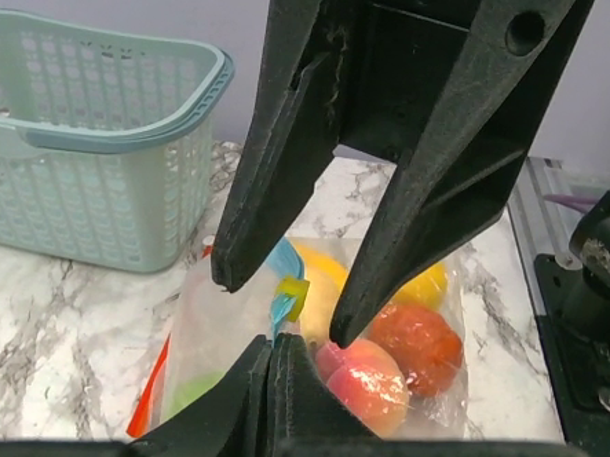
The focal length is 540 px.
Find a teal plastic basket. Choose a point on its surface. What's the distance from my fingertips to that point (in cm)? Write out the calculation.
Where the fingertips would meet: pixel (274, 347), depth ~ 14.9 cm
Teal plastic basket: pixel (65, 138), depth ~ 40.4 cm
Forward = object depth - fingertip depth = 40.4 - 14.9 = 25.5 cm
Right of the fingertips ~ -17.0 cm
Down from the fingertips ~ -12.5 cm
Total distance = sqrt(forward**2 + right**2 + down**2) = sqrt(25.5**2 + (-17.0)**2 + (-12.5)**2) = 33.1 cm
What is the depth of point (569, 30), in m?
0.128
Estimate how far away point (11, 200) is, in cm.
48.2
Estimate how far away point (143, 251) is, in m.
0.510
